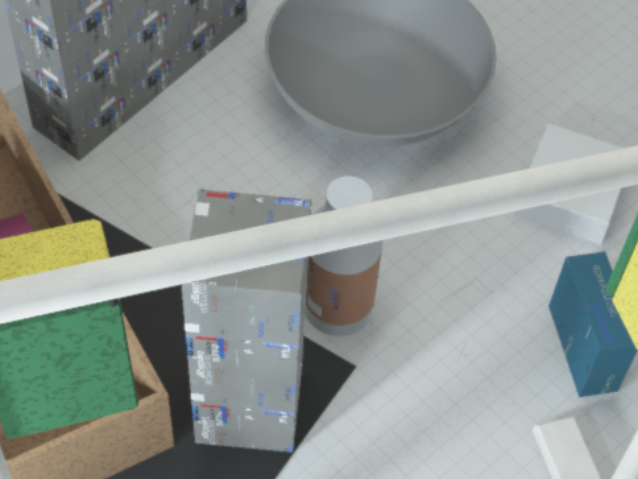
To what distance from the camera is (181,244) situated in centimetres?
47.1

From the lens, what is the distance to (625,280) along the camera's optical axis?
56.4 centimetres

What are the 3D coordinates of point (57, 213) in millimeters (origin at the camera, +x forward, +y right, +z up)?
(925, -185, 19)

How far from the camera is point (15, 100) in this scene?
1067mm

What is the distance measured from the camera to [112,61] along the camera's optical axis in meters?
0.99

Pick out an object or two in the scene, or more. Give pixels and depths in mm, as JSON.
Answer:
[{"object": "bowl", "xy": [380, 54], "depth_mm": 1106}, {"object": "bottle", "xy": [343, 271], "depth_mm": 882}]

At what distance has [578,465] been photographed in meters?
0.89

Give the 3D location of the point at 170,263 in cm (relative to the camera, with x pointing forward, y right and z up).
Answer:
(46.6, -5.3, -0.8)

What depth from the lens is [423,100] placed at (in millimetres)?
1078

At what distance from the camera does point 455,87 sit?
1.07 metres

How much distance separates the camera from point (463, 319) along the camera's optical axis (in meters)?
0.96
